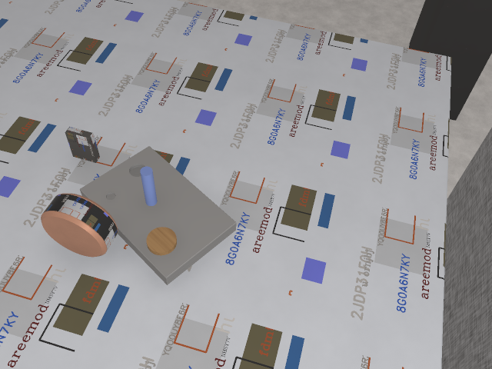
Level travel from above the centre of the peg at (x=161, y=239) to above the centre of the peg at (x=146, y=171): 0.065 meters
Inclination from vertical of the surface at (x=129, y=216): 90°
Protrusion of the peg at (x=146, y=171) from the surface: 0.062 meters
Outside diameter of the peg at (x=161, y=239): 0.036 meters
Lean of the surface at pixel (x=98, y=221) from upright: 41°
